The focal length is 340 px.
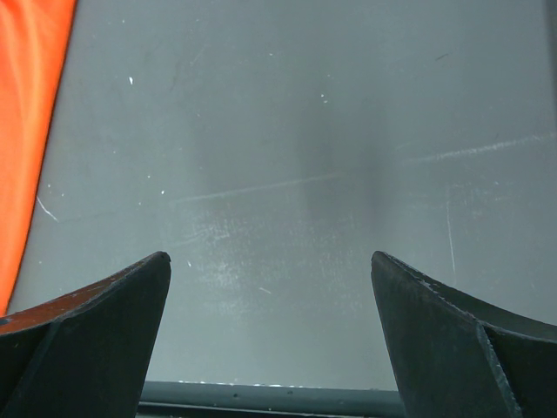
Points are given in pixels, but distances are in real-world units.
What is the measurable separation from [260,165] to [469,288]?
7.29 inches

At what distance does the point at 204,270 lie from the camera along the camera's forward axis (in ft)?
1.047

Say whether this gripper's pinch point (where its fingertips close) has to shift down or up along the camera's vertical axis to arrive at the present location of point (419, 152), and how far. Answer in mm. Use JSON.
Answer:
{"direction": "up", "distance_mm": 63}

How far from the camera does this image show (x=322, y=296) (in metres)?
0.285

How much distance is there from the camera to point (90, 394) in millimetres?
85

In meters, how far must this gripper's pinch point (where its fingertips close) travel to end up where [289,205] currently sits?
0.137

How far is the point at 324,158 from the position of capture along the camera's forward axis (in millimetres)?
267

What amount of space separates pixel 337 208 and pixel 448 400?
192 mm

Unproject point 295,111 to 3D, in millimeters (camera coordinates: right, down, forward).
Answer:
(13, -80, 269)

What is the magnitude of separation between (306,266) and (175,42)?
22.3 centimetres

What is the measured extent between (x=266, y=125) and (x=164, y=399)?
1.008 feet

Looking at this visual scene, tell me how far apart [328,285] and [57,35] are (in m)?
0.350

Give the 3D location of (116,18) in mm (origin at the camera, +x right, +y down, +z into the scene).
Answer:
(-149, -177, 309)

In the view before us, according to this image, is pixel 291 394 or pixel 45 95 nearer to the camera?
pixel 291 394

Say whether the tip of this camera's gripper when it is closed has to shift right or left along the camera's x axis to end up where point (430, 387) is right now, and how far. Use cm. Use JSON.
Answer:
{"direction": "right", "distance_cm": 4.6}

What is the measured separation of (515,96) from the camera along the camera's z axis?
0.220 metres

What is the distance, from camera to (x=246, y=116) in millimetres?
283

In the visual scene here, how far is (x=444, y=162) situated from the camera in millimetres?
240

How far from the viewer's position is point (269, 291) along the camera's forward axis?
0.984 feet

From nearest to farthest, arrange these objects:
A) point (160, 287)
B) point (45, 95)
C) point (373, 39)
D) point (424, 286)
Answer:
1. point (424, 286)
2. point (160, 287)
3. point (373, 39)
4. point (45, 95)

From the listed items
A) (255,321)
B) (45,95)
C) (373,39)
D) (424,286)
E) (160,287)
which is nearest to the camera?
(424,286)

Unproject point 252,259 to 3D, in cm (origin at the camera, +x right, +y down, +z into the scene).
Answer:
(-2.2, 4.1, 30.1)

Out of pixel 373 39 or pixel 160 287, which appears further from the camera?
pixel 373 39

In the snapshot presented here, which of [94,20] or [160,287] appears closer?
[160,287]

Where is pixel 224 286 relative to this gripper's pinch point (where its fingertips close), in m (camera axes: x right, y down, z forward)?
(-0.046, 0.048, 0.165)

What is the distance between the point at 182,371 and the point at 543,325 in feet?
1.128

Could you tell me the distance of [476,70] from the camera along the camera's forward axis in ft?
0.740
